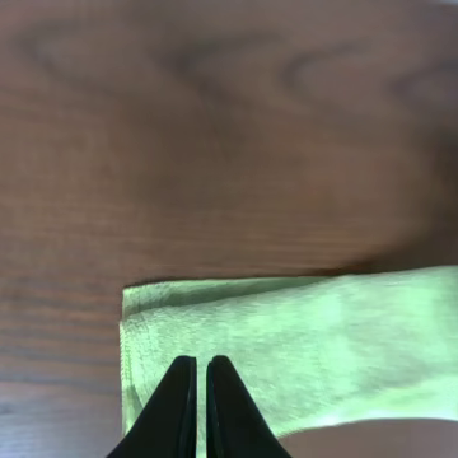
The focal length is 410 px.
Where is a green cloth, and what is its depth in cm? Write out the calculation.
Pixel: (350, 349)
Endpoints: (337, 278), (345, 423)
Apparent span = sqrt((345 - 337)**2 + (423 - 278)**2) = 145 px
Physical span ~ 11.1 cm
Distance from the camera = focal length * physical span / apparent span = 410 * 11.1 / 145 = 31.4 cm
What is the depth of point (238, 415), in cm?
6.5
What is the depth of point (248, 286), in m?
0.32
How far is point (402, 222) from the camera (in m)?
0.37
